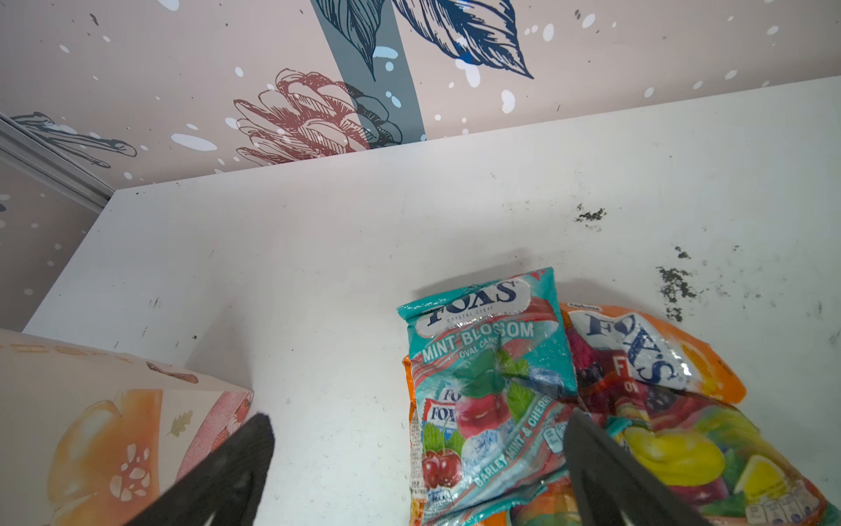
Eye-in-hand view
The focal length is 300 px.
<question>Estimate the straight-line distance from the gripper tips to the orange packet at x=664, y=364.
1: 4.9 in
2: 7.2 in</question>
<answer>2</answer>
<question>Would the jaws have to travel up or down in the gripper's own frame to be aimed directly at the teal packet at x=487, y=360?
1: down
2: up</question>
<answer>1</answer>
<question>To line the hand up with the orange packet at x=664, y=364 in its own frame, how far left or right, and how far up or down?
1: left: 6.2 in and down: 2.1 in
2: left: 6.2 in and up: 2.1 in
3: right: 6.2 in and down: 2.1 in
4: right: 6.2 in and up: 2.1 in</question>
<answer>3</answer>
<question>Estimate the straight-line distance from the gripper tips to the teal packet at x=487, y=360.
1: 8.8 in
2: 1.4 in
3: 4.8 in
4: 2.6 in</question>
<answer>3</answer>
